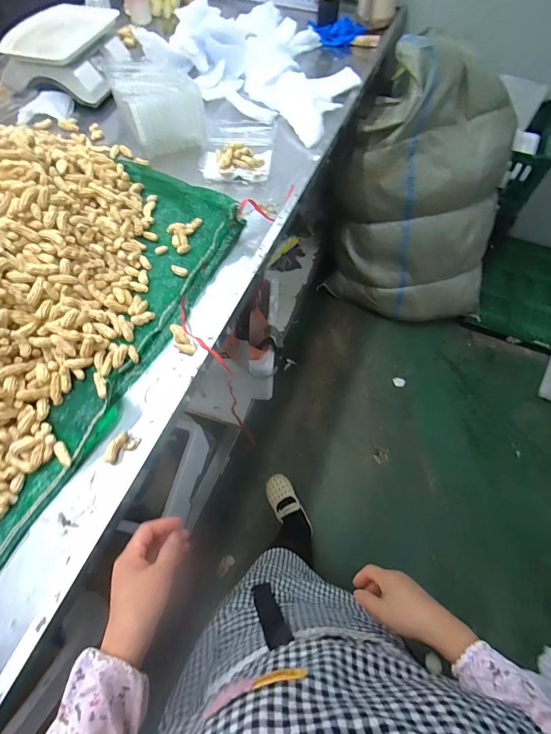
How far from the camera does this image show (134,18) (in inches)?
50.12

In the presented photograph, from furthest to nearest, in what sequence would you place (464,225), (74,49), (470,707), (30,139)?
1. (464,225)
2. (74,49)
3. (30,139)
4. (470,707)

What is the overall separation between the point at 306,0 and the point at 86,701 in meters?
2.012

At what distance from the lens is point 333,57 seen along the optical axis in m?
1.202

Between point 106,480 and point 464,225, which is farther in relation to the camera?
point 464,225

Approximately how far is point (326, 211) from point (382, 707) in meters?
1.527

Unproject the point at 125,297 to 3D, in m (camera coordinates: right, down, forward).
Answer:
(-0.283, -0.131, 0.645)

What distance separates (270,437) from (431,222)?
1012 millimetres

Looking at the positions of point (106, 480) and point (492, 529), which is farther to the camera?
point (492, 529)

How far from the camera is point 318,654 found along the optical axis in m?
0.286

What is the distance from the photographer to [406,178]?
43.93 inches

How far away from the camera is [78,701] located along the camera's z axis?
0.302 m

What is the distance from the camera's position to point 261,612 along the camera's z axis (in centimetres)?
49.7

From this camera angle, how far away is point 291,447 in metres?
1.364

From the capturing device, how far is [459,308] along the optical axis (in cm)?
148.7

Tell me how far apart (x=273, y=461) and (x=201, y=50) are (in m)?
1.387

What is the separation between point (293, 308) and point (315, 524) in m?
0.839

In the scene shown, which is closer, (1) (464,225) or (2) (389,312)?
(1) (464,225)

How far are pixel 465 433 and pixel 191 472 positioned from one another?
1100 mm

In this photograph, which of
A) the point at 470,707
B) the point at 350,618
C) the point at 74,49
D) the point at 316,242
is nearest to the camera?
the point at 470,707

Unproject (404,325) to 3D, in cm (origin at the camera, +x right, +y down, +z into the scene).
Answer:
(64.2, -20.5, 169.8)

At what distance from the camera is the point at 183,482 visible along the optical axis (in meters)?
0.944

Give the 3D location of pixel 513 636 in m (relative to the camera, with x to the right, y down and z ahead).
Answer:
(0.790, 0.897, 1.133)
